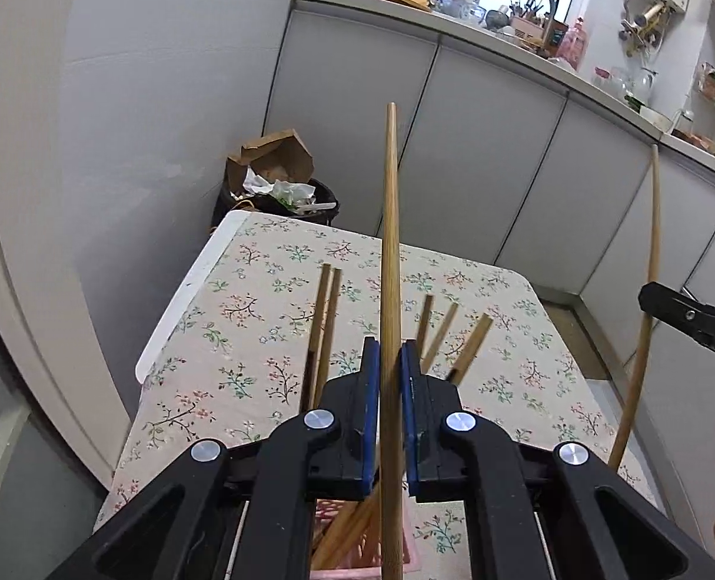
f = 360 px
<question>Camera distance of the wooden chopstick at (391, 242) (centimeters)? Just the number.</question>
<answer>14.3</answer>
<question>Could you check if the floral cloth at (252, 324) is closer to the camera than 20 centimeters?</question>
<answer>no</answer>
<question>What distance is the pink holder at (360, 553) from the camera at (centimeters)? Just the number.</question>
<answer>23.0</answer>
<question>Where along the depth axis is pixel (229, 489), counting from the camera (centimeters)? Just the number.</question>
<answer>7.0</answer>
